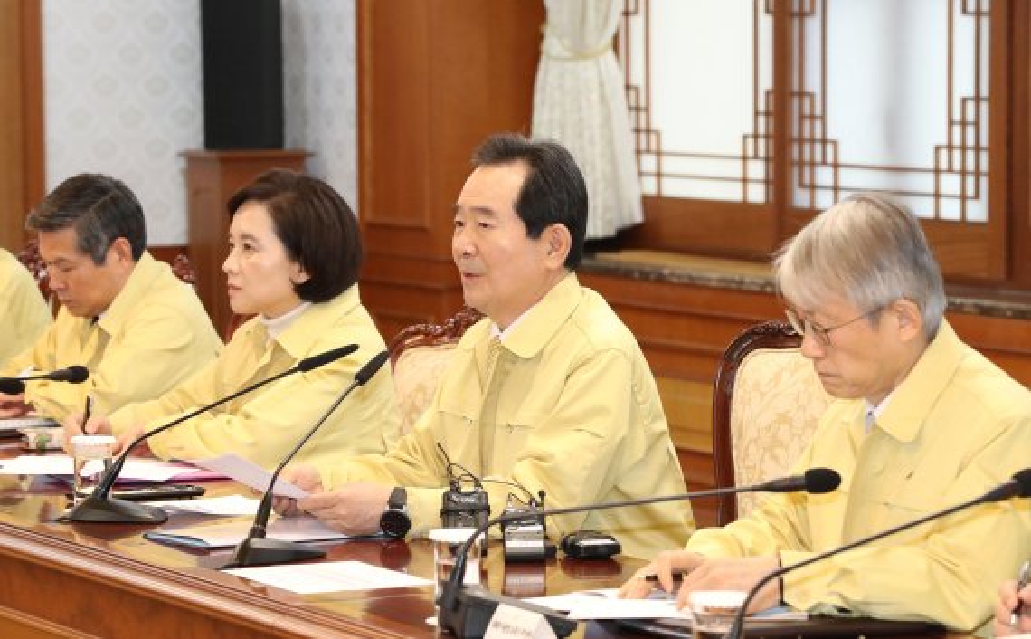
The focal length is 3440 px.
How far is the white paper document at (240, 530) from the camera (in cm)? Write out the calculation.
Endpoints: (149, 540), (326, 526)
Actual span ≈ 28.5 cm
Span in the image = √((326 − 149)² + (540 − 526)²) = 178 px
Distance from the camera = focal length × actual span ÷ span in the image = 3440 × 28.5 ÷ 178 = 550.8 cm
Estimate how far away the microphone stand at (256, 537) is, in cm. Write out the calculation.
Endpoints: (381, 350), (276, 565)
Actual span ≈ 35.8 cm
Span in the image = √((381 − 276)² + (565 − 350)²) = 239 px
Distance from the camera = focal length × actual span ÷ span in the image = 3440 × 35.8 ÷ 239 = 515.3 cm
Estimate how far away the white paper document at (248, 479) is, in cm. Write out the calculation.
Endpoints: (210, 458), (304, 497)
Actual span ≈ 16.3 cm
Span in the image = √((304 − 210)² + (497 − 458)²) = 102 px
Distance from the camera = focal length × actual span ÷ span in the image = 3440 × 16.3 ÷ 102 = 549.7 cm
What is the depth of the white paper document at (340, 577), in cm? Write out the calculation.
Endpoints: (224, 572), (431, 583)
Actual span ≈ 29.7 cm
Span in the image = √((431 − 224)² + (583 − 572)²) = 207 px
Distance from the camera = focal length × actual span ÷ span in the image = 3440 × 29.7 ÷ 207 = 493.6 cm
